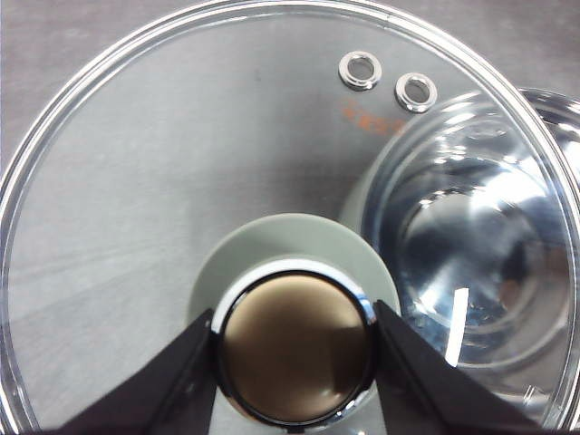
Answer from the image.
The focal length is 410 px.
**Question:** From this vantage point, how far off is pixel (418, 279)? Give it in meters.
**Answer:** 0.395 m.

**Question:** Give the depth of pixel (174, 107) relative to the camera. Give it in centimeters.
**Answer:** 46.8 cm.

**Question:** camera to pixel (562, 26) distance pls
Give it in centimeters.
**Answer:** 48.8 cm.

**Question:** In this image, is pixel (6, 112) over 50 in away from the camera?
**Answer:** No.

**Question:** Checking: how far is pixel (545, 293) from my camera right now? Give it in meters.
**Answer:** 0.386 m.

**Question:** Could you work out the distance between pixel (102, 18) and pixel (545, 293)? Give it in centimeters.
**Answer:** 56.7 cm.

